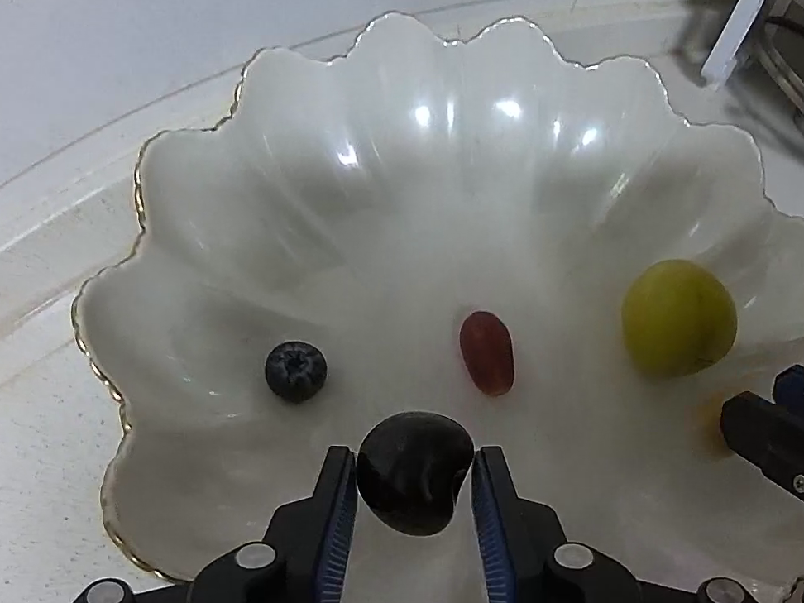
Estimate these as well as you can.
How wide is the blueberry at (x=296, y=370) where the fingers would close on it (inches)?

0.9

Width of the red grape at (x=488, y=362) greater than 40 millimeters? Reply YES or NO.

NO

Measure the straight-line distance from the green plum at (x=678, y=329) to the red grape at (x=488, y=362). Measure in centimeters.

7.3

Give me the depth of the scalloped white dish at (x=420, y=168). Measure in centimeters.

22.6

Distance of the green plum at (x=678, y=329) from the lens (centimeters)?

17.0

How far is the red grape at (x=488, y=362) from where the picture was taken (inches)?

7.3

